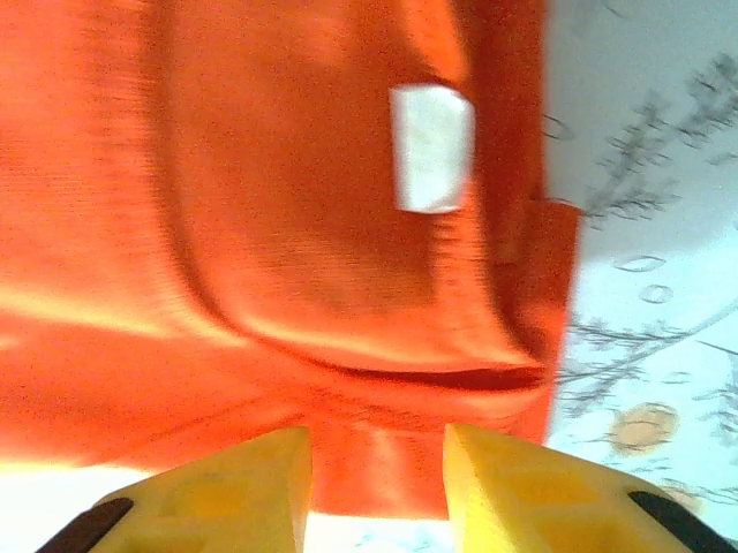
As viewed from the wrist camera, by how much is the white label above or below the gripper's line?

Up by 6.2 cm.

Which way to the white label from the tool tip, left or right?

Right.

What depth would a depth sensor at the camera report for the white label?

9.3 cm.

